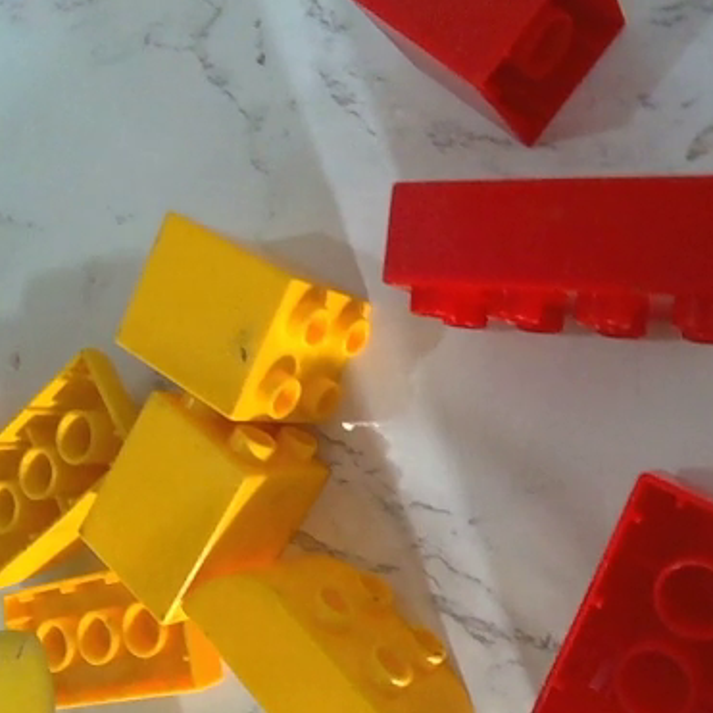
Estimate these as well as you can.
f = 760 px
So, the curved yellow brick located at (343, 687) or the long red brick located at (573, 235), which would you say is farther from the gripper's fingertips?
a. the curved yellow brick
b. the long red brick
-> b. the long red brick
Without touching the camera, which way should the square red brick located at (685, 633) be moved sideways so that it's centred horizontally in the frame?
a. left
b. right
-> a. left
Which vertical direction in the image is the long red brick located at (573, 235) from the square red brick located at (685, 633)? Choose up or down.
a. up
b. down
-> a. up
